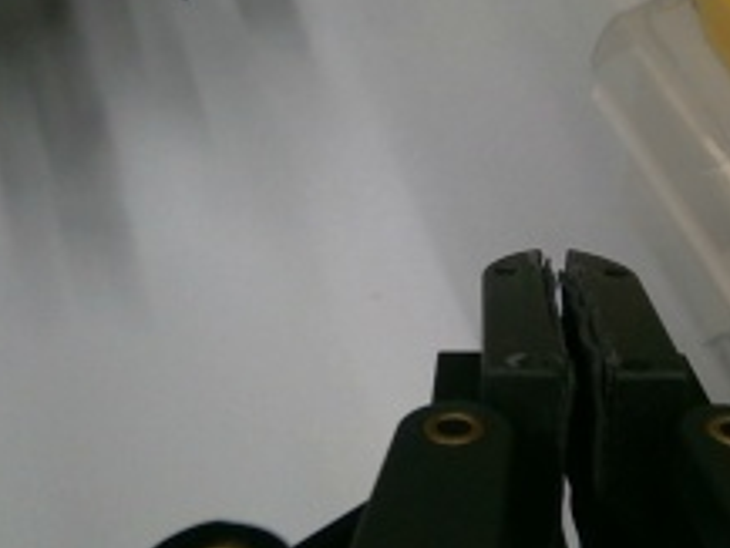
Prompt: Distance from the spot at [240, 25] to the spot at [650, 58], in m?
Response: approx 0.204m

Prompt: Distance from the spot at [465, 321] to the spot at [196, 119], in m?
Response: approx 0.129m

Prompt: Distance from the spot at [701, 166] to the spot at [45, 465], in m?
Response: approx 0.208m

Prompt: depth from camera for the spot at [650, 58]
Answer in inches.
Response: About 5.1in.

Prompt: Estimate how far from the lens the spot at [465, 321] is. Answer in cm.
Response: Roughly 22.8cm.

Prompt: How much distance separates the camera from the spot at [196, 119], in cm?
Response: I'd estimate 28.2cm.

